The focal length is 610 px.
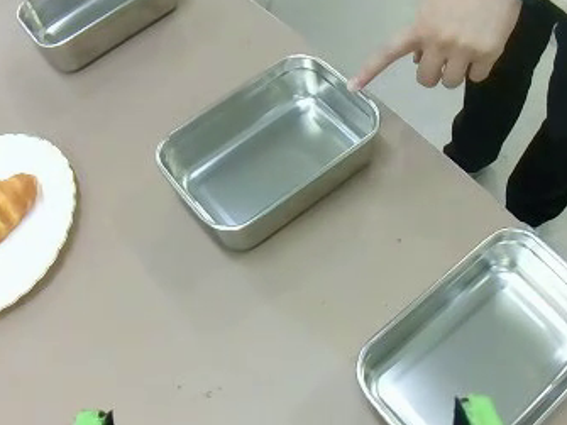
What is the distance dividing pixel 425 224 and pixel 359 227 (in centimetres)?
5.9

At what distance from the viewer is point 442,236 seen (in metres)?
0.526

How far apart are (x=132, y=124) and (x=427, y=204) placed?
31.6 centimetres

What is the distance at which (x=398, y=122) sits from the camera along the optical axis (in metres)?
0.595

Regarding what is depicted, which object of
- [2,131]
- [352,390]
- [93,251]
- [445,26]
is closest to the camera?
[352,390]

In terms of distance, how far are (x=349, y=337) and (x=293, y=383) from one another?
0.059 meters

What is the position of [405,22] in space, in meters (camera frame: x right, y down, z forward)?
(0.402, -0.624, 1.919)

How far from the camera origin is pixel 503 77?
119.9 cm

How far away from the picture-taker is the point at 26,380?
0.500 meters

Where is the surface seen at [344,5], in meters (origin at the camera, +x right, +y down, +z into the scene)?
(0.210, -0.701, 1.990)

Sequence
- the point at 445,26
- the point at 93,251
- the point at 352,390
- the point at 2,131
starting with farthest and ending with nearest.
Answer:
1. the point at 2,131
2. the point at 93,251
3. the point at 445,26
4. the point at 352,390

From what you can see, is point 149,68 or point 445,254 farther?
point 149,68

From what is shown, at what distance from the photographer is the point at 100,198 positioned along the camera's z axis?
23.20 inches

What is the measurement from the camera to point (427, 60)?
0.530m

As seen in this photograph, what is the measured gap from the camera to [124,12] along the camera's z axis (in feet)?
2.181

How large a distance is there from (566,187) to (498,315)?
914 millimetres

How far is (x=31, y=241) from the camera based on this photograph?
0.563 metres

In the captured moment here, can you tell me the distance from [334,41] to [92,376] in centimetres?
160.7

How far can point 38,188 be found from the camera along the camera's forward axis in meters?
0.593

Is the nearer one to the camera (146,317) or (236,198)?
(146,317)

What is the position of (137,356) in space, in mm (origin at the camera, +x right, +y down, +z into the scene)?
(-124, 122, 501)

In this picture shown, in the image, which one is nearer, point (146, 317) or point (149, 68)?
point (146, 317)

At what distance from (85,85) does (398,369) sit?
0.469 meters
